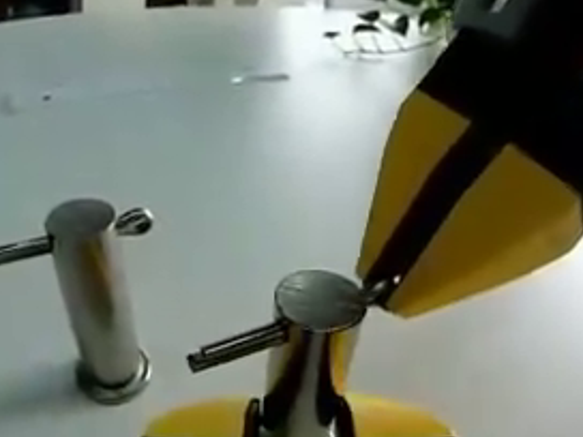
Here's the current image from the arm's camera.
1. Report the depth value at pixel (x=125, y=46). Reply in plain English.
The depth of pixel (x=125, y=46) is 556 mm.
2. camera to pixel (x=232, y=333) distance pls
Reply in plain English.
From the look of it, pixel (x=232, y=333) is 169 mm from the camera.
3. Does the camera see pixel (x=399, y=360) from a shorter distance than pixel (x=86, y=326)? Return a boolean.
false
